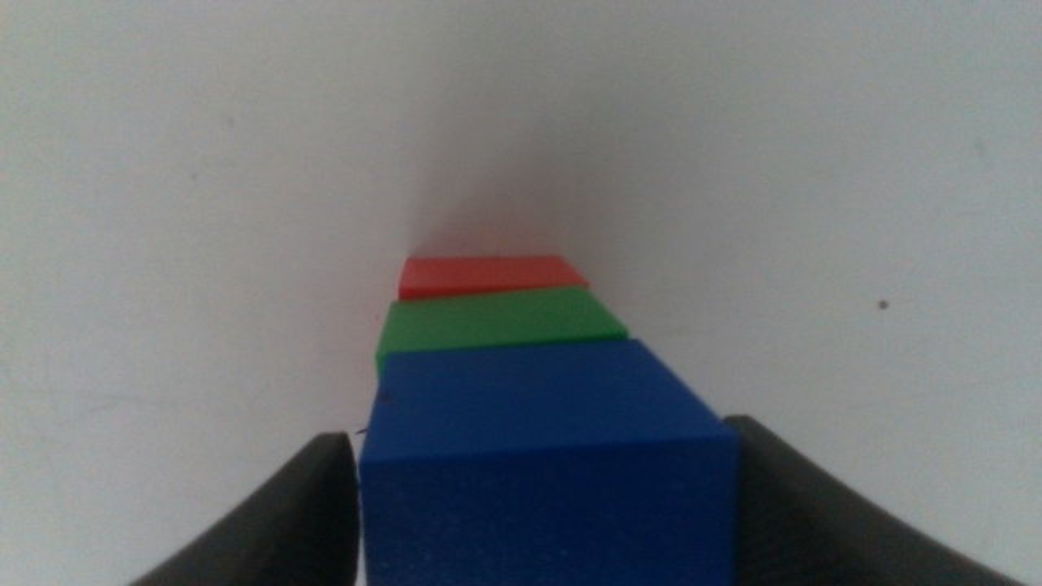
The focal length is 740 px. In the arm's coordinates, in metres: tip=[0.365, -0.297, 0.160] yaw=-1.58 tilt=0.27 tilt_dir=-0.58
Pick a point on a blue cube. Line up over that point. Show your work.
Blue cube: at (546, 479)
Going straight down, the gripper lands at: (552, 473)
Offset right in the picture ≈ -0.002 m
Offset up in the picture ≈ 0.001 m
Picture right, in the arm's axes = (cos(yaw), sin(yaw)) = (cos(-1.58), sin(-1.58)) = (-0.009, -1.000)
Picture up, in the arm's axes = (-sin(yaw), cos(yaw)) = (1.000, -0.009)
Move = offset right × picture right + offset up × picture up = -0.002 × (-0.009, -1.000) + 0.001 × (1.000, -0.009) = (0.001, 0.002) m
New position = tip + move = (0.365, -0.297) + (0.001, 0.002) = (0.366, -0.295) m
Distance to move = √(0.001² + 0.002²) = 0.002 m
Lined up already (within 0.02 m)? 0.002 < 0.02, so yes
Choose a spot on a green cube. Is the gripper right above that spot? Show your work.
Green cube: at (487, 323)
Going straight down, the gripper lands at: (552, 473)
Offset right in the picture ≈ -0.003 m
Offset up in the picture ≈ 0.012 m
Picture right, in the arm's axes = (cos(yaw), sin(yaw)) = (cos(-1.58), sin(-1.58)) = (-0.009, -1.000)
Picture up, in the arm's axes = (-sin(yaw), cos(yaw)) = (1.000, -0.009)
Move = offset right × picture right + offset up × picture up = -0.003 × (-0.009, -1.000) + 0.012 × (1.000, -0.009) = (0.012, 0.003) m
New position = tip + move = (0.365, -0.297) + (0.012, 0.003) = (0.377, -0.294) m
Distance to move = √(0.012² + 0.003²) = 0.012 m
Lined up (within 0.02 m)? 0.012 < 0.02, so yes
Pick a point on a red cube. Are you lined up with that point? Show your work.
Red cube: at (487, 272)
Going straight down, the gripper lands at: (552, 473)
Offset right in the picture ≈ 0.001 m
Offset up in the picture ≈ 0.020 m
Picture right, in the arm's axes = (cos(yaw), sin(yaw)) = (cos(-1.58), sin(-1.58)) = (-0.009, -1.000)
Picture up, in the arm's axes = (-sin(yaw), cos(yaw)) = (1.000, -0.009)
Move = offset right × picture right + offset up × picture up = 0.001 × (-0.009, -1.000) + 0.020 × (1.000, -0.009) = (0.020, -0.001) m
New position = tip + move = (0.365, -0.297) + (0.020, -0.001) = (0.385, -0.298) m
Distance to move = √(0.020² + (-0.001)²) = 0.02002 m
Lined up (within 0.02 m)? 0.02002 ≥ 0.02, so no
